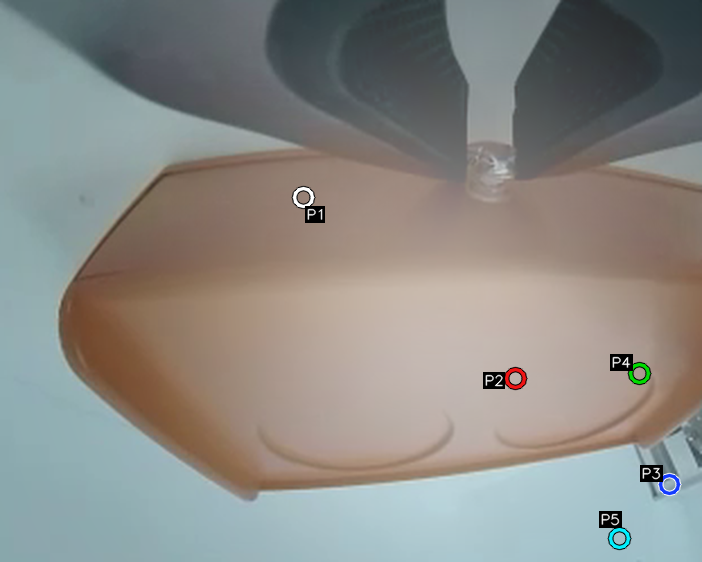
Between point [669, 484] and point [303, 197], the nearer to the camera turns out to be point [303, 197].
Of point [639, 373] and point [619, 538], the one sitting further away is point [619, 538].
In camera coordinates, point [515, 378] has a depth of 104 millimetres.
